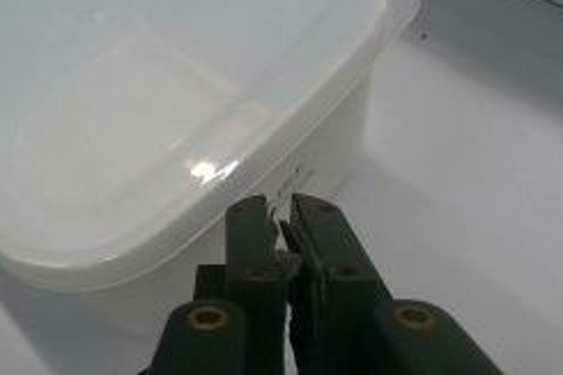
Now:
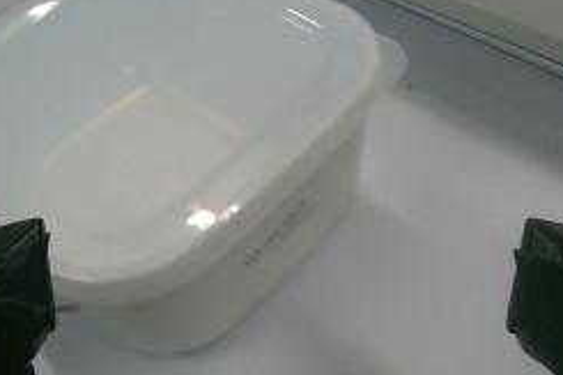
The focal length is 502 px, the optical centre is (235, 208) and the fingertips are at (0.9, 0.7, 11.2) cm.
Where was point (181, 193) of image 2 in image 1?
[162, 165]
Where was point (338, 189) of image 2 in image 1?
[340, 151]
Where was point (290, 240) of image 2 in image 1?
[285, 210]
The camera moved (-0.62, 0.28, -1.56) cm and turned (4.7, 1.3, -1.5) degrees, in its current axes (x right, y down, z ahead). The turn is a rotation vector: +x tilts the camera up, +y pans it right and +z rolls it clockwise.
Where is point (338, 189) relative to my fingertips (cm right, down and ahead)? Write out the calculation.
Same point in image 1: (340, 151)
Lens distortion: small
Without the rotation = (340, 151) rotated by (-4.7, -1.3, 1.5) degrees = (329, 195)
Disparity in x = 329 - 338 = -9 px, too small to triangulate
Depth by eye ~ 17.6 cm
Right of the camera = (x - centre x) * depth / focal length = (338 - 235) * 17.6 / 502 = 3.6 cm
Down from the camera = (y - centre y) * depth / focal length = (189 - 208) * 17.6 / 502 = -0.7 cm
From the fingertips = (right, down, depth) - fingertips = (3.6, -0.7, 17.6) - (0.9, 0.7, 11.2) = (2.7, -1.4, 6.4) cm
Is that point where the fingertips would close? no
